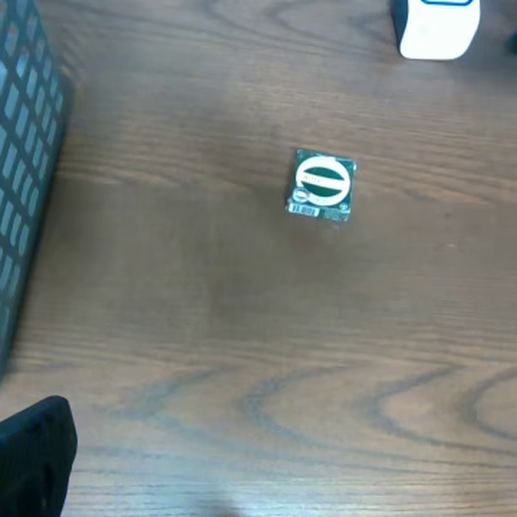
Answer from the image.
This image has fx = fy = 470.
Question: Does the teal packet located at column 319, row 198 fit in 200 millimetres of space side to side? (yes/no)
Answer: Yes.

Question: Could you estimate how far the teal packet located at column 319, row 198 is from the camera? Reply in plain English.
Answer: The estimated depth of the teal packet located at column 319, row 198 from the camera is 476 millimetres.

